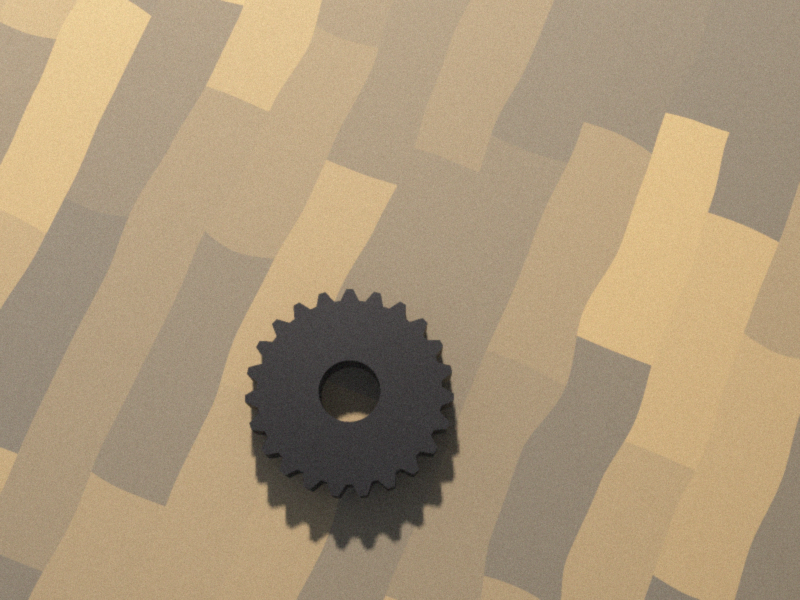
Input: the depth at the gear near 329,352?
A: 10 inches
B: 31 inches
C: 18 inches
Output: A: 10 inches
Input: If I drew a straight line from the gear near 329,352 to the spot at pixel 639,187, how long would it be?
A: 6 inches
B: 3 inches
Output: B: 3 inches
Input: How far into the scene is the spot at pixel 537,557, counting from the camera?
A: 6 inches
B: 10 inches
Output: B: 10 inches
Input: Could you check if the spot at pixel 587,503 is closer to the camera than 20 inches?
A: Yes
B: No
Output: A: Yes
